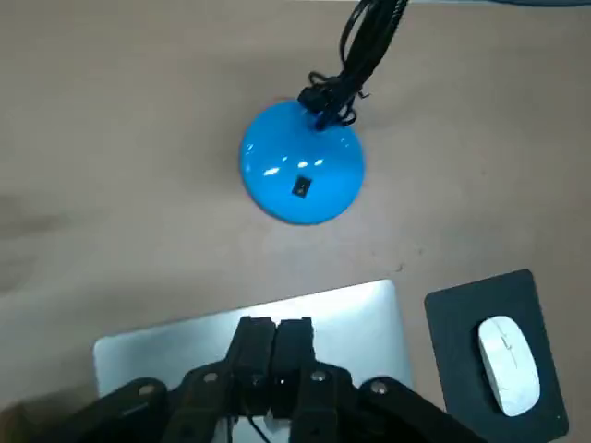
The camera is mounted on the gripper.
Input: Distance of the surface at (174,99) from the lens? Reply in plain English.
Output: The surface at (174,99) lies at roughly 37 cm from the camera.
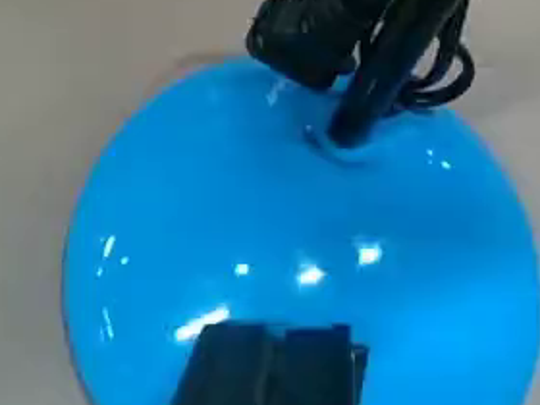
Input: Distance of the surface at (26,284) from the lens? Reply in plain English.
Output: The surface at (26,284) lies at roughly 21 cm from the camera.
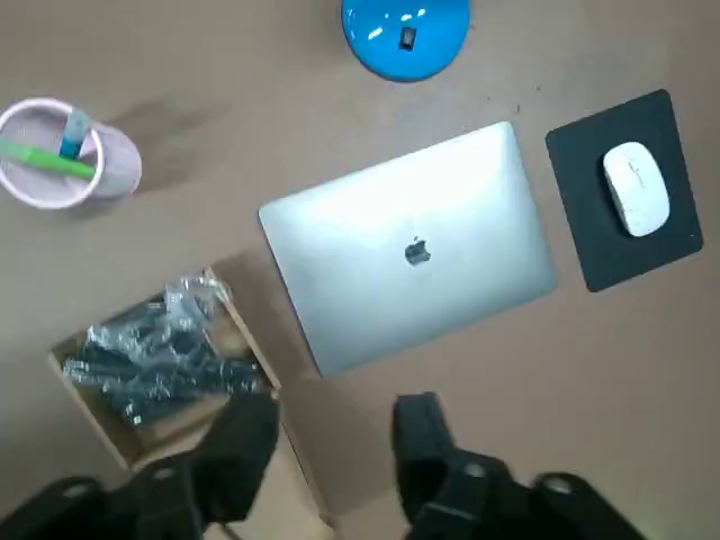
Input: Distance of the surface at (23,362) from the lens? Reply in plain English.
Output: The surface at (23,362) lies at roughly 48 cm from the camera.
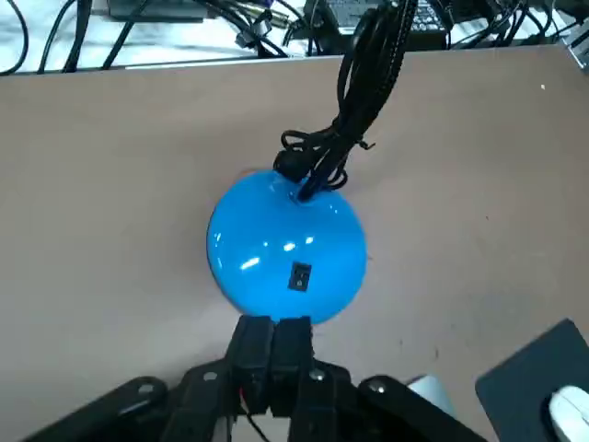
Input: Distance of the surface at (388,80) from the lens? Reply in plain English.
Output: The surface at (388,80) lies at roughly 19 cm from the camera.
